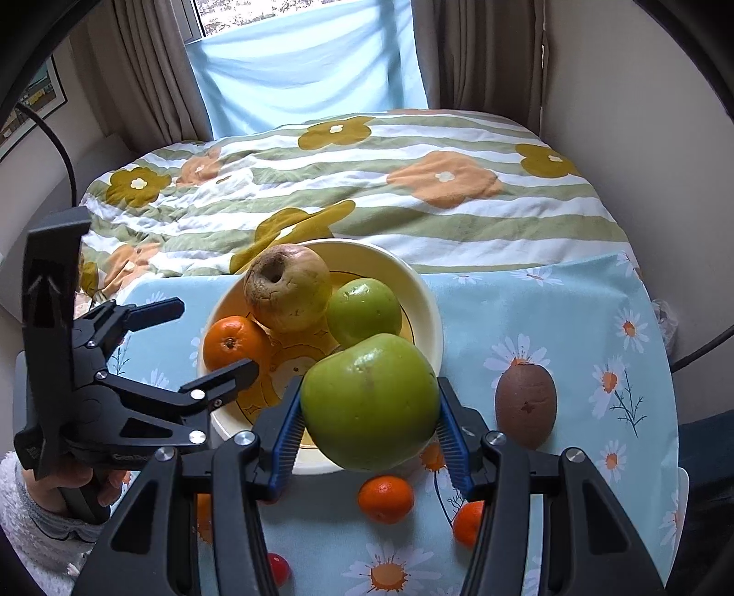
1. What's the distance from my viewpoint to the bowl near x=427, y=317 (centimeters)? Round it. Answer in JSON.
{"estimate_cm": 21}
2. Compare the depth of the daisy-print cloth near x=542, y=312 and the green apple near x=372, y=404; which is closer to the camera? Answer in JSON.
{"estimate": "green apple"}
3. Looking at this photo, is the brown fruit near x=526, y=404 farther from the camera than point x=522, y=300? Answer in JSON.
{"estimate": false}
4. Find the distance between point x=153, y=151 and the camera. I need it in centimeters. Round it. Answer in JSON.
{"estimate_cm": 91}
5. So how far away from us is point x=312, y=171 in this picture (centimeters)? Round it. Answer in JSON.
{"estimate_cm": 73}
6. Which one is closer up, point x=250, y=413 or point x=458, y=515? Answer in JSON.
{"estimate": "point x=458, y=515"}
